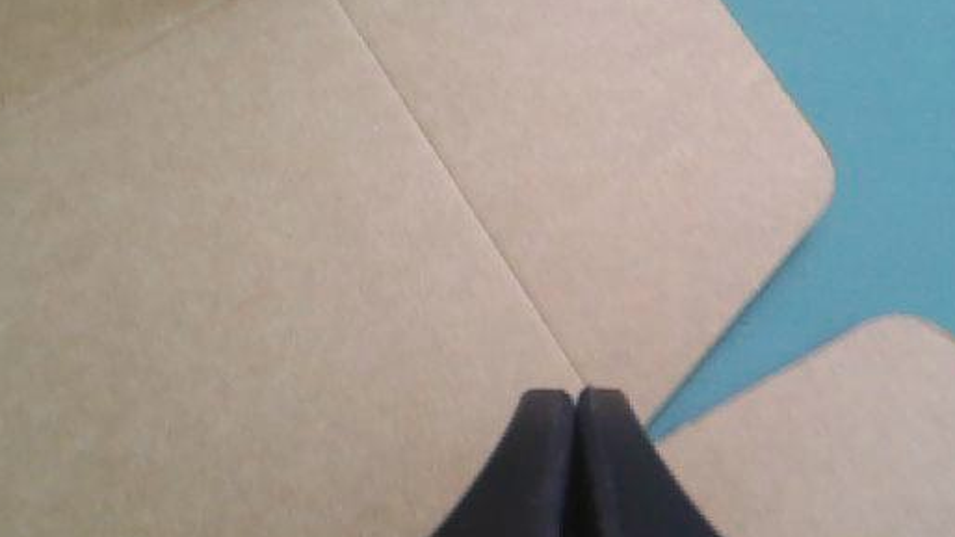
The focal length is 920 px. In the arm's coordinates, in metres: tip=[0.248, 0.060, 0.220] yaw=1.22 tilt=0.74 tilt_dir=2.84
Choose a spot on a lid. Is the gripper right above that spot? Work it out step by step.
Lid: at (249, 275)
Spot straight below the gripper: (583, 514)
Gap right in the picture ≈ -0.096 m
Gap up in the picture ≈ 0.063 m
Picture right, in the arm's axes = (cos(yaw), sin(yaw)) = (cos(1.22), sin(1.22)) = (0.344, 0.939)
Picture up, in the arm's axes = (-sin(yaw), cos(yaw)) = (-0.939, 0.344)
Move = gap right * picture right + gap up * picture up = -0.096 * (0.344, 0.939) + 0.063 * (-0.939, 0.344) = (-0.092, -0.068) m
New position = tip + move = (0.248, 0.060) + (-0.092, -0.068) = (0.156, -0.008) m
Distance to move = sqrt((-0.092)^2 + (-0.068)^2) = 0.114 m
Lined up (within 0.02 m)? 0.114 >= 0.02, so no
